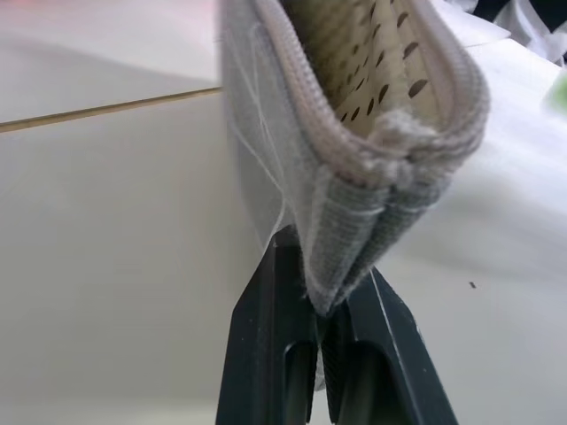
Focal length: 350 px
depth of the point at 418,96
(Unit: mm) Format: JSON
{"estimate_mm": 67}

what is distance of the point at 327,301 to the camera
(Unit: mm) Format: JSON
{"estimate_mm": 63}

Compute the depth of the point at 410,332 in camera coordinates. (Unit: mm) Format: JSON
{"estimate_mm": 61}

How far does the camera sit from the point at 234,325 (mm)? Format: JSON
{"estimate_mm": 61}

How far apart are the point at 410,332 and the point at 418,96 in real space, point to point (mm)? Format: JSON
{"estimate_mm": 44}

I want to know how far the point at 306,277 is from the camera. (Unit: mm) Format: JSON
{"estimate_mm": 65}

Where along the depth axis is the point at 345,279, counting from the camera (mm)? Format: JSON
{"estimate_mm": 61}

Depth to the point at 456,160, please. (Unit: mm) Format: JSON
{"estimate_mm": 57}

